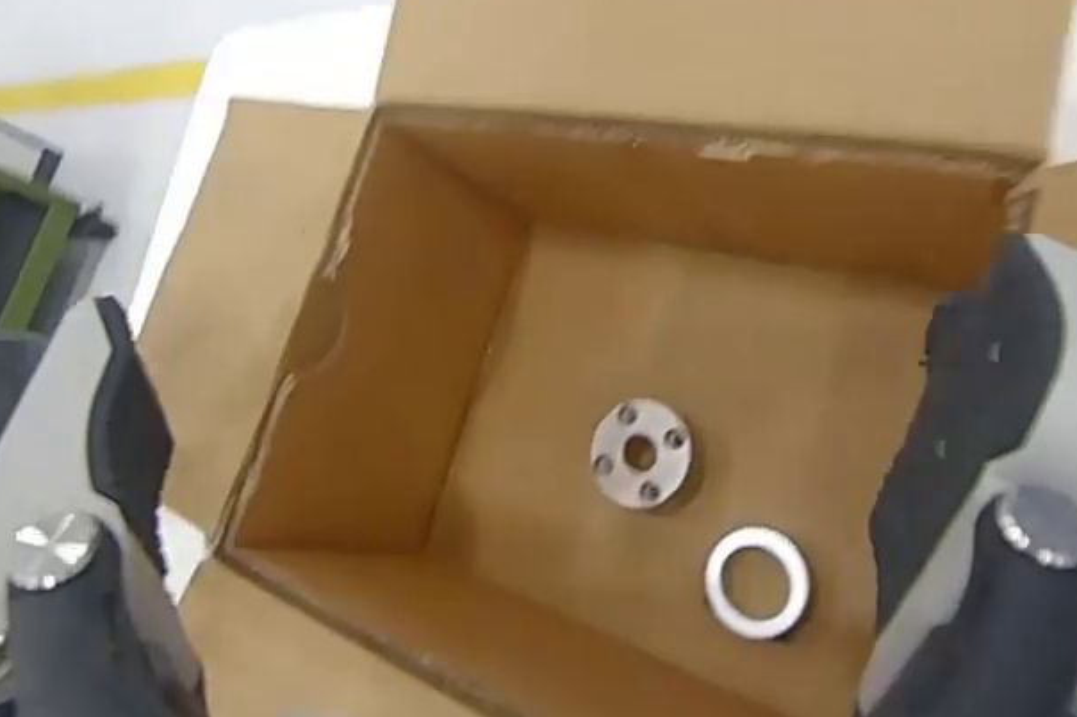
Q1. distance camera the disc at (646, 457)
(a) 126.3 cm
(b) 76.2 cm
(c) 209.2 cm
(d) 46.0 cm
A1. d

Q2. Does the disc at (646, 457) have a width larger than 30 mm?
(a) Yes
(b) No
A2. a

